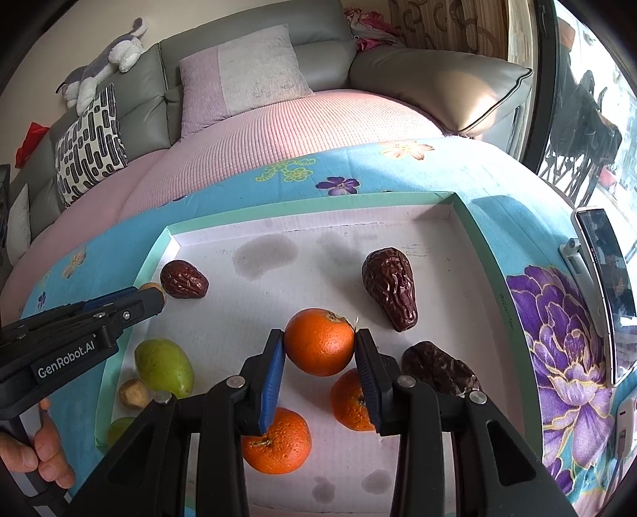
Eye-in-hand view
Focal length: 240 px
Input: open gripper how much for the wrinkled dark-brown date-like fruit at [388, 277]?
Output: Roughly 0.028 meters.
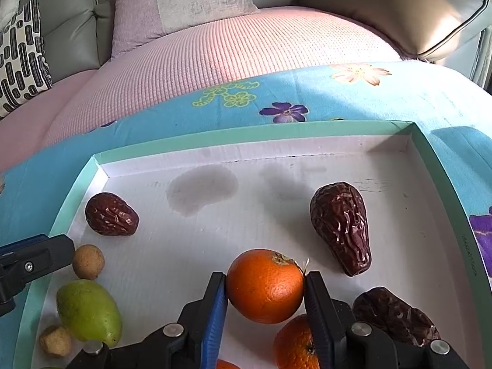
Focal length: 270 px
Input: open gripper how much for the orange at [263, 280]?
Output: Roughly 0.032 meters.
